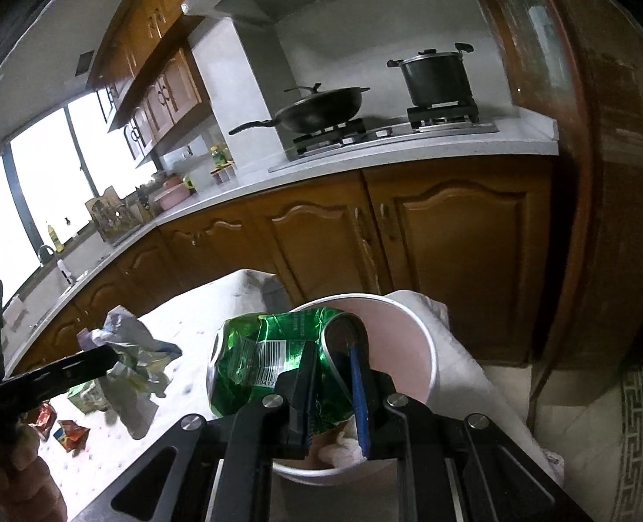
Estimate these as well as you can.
Prompt: How far does point (x=423, y=274) lie from the point of view of this shot?
a: 69.0 centimetres
b: 34.8 centimetres
Response: a

Prompt: Now find how far point (x=183, y=249) is from point (x=423, y=274).
a: 121.4 centimetres
b: 195.9 centimetres
Response: a

Prompt: In this image, is point (x=229, y=118) over 200 centimetres away from the camera?
a: No
b: Yes
Response: a

Prompt: Which is more close to camera, point (x=266, y=221) or point (x=183, y=249)?
a: point (x=183, y=249)
b: point (x=266, y=221)
Response: b

Prompt: Work out which of point (x=266, y=172) and point (x=165, y=250) is closer to the camera.
a: point (x=165, y=250)
b: point (x=266, y=172)
Response: b

